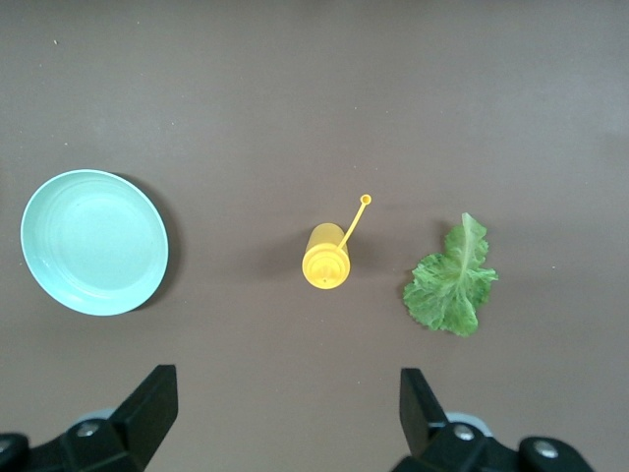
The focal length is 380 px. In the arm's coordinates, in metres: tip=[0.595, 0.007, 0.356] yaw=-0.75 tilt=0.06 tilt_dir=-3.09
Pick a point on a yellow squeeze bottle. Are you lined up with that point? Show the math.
Yellow squeeze bottle: at (326, 258)
Where the gripper would land: (312, 265)
Gap right in the picture ≈ 0.014 m
Gap up in the picture ≈ 0.007 m
Picture right, in the arm's axes = (cos(yaw), sin(yaw)) = (cos(-0.75), sin(-0.75)) = (0.732, -0.682)
Picture up, in the arm's axes = (-sin(yaw), cos(yaw)) = (0.682, 0.732)
Move = gap right × picture right + gap up × picture up = 0.014 × (0.732, -0.682) + 0.007 × (0.682, 0.732) = (0.015, -0.004) m
Target = tip + move = (0.595, 0.007) + (0.015, -0.004) = (0.610, 0.003) m
Length of the move = √(0.015² + (-0.004)²) = 0.016 m
Lined up (within 0.02 m)? 0.016 < 0.02, so yes
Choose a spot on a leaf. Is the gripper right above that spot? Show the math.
Leaf: at (450, 284)
Where the gripper would land: (312, 265)
Gap right in the picture ≈ 0.178 m
Gap up in the picture ≈ -0.057 m
Picture right, in the arm's axes = (cos(yaw), sin(yaw)) = (cos(-0.75), sin(-0.75)) = (0.732, -0.682)
Picture up, in the arm's axes = (-sin(yaw), cos(yaw)) = (0.682, 0.732)
Move = gap right × picture right + gap up × picture up = 0.178 × (0.732, -0.682) + (-0.057) × (0.682, 0.732) = (0.091, -0.163) m
Target = tip + move = (0.595, 0.007) + (0.091, -0.163) = (0.686, -0.156) m
Length of the move = √(0.091² + (-0.163)²) = 0.187 m
Lined up (within 0.02 m)? 0.187 ≥ 0.02, so no
